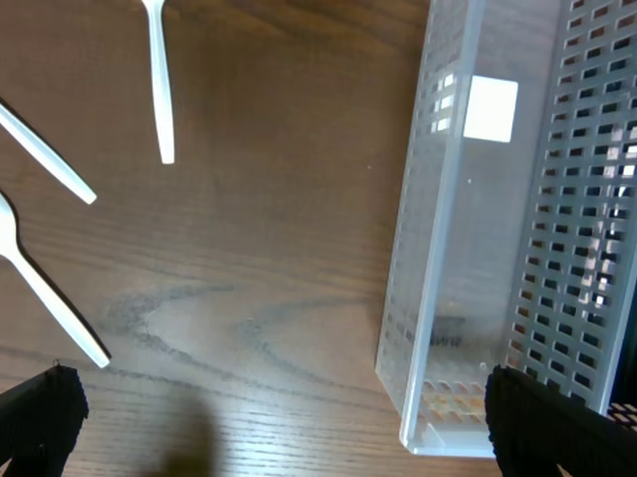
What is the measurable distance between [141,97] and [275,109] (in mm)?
93

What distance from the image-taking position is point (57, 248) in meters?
0.284

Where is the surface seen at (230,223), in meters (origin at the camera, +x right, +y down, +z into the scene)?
(-0.064, -0.011, 0.308)

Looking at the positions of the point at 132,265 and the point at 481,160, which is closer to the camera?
the point at 132,265

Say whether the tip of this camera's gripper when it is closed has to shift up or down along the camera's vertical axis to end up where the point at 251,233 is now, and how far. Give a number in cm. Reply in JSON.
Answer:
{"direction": "up", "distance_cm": 3.7}

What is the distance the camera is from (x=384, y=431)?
35.3 centimetres

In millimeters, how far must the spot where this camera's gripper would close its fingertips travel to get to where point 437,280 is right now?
172

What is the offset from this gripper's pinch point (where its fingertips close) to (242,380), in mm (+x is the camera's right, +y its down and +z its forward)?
(-49, 75, 229)

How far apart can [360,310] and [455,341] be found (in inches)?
3.29

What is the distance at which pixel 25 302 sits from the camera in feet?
0.930

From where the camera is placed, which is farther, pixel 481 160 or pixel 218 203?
pixel 481 160

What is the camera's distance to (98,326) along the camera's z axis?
0.971 feet

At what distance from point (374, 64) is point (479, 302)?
0.202 metres

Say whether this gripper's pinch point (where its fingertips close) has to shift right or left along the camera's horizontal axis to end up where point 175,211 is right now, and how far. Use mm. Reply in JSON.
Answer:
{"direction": "left", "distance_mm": 92}

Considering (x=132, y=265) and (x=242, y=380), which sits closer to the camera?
(x=132, y=265)

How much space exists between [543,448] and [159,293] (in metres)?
0.271

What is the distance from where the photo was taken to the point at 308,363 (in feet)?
1.092

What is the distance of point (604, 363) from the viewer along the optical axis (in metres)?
0.277

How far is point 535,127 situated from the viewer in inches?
13.68

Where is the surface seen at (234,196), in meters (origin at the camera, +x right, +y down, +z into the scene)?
(-0.061, -0.030, 0.306)

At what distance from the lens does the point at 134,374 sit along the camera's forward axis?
0.305 m

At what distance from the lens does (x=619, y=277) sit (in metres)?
0.274

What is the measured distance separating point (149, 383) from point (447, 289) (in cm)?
23.9

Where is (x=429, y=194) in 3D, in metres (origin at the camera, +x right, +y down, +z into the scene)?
(0.067, -0.027, 0.272)

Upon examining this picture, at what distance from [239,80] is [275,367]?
0.699 ft
